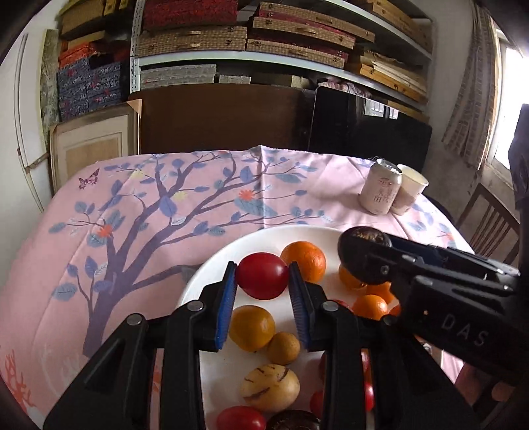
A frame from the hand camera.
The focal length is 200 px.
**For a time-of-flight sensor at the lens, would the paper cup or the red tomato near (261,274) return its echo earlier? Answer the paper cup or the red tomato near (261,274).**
the red tomato

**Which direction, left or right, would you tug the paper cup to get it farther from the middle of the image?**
right

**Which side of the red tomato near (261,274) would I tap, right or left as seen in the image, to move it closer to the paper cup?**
left

